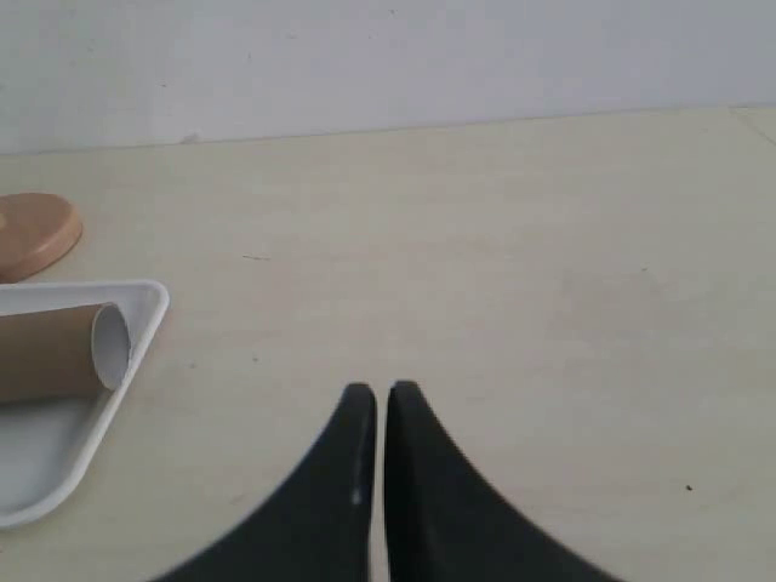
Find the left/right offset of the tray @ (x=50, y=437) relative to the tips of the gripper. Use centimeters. For the tray @ (x=50, y=437): 18.3 cm left.
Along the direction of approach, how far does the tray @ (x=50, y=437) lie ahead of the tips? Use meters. Approximately 0.180 m.
